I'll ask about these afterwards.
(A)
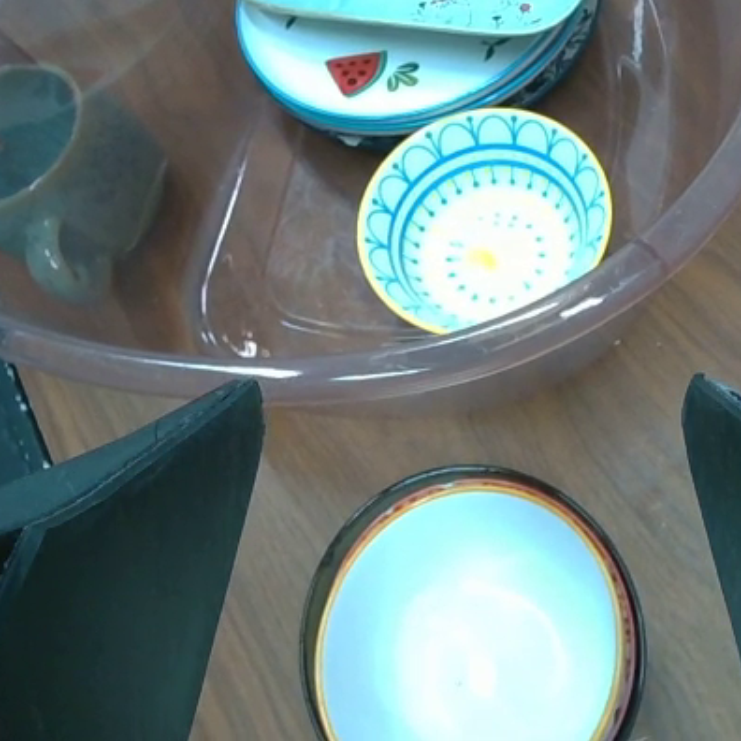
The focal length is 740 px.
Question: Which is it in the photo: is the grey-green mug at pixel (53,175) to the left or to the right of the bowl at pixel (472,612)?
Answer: left

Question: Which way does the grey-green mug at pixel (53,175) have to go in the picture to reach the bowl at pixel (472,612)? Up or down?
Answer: down

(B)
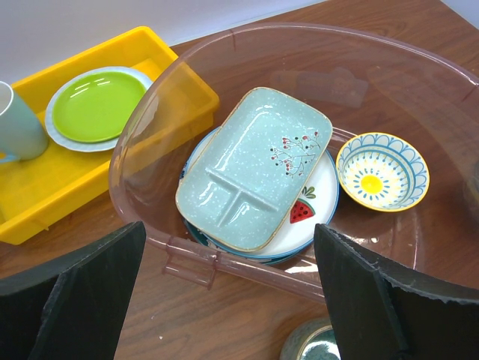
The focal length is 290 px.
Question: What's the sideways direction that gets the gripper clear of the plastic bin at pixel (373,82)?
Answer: left

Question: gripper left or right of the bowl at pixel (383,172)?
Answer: left

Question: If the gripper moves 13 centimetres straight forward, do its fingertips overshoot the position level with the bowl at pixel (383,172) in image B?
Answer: no

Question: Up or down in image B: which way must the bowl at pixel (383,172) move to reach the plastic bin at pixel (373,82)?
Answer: up

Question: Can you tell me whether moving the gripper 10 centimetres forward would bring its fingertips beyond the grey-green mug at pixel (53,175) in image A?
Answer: no

